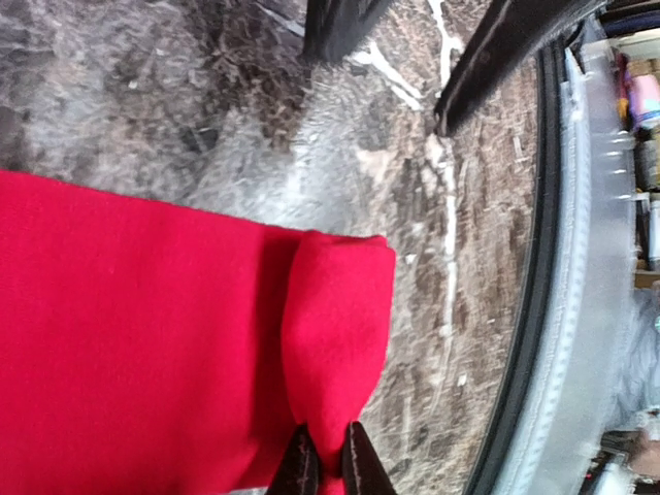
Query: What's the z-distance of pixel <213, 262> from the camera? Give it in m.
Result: 0.082 meters
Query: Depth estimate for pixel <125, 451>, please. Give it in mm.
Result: 68 millimeters
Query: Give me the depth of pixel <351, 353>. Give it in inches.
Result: 3.2 inches
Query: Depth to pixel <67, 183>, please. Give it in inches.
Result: 2.6 inches
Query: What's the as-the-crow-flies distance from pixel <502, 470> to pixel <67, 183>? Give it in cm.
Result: 27.6 centimeters
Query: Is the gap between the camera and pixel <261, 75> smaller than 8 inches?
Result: yes
